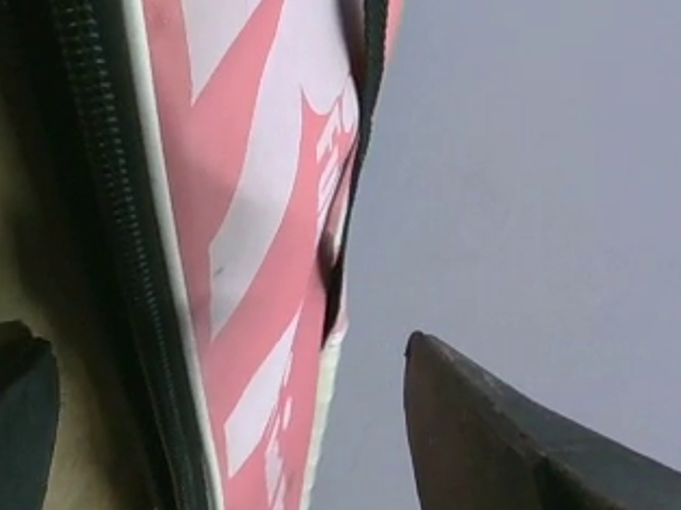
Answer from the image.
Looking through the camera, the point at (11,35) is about 112 millimeters away.
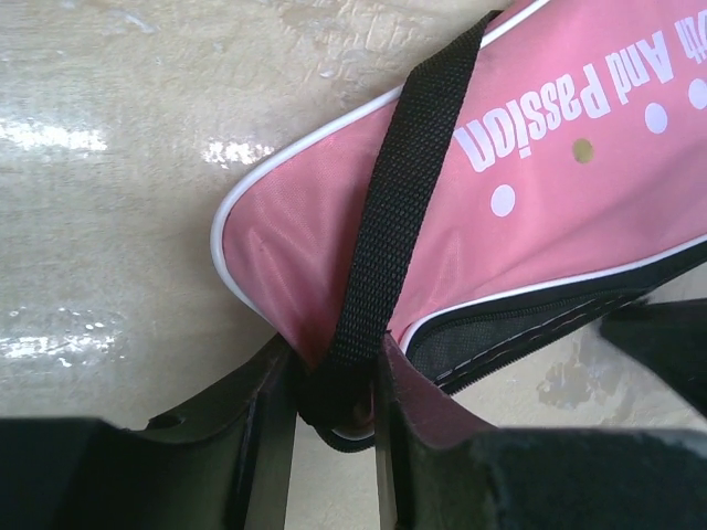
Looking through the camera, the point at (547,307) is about 188 millimeters away.
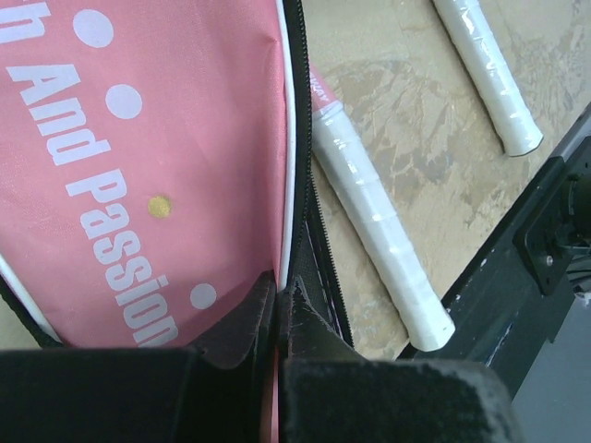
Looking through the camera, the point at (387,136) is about 240 millimeters away.
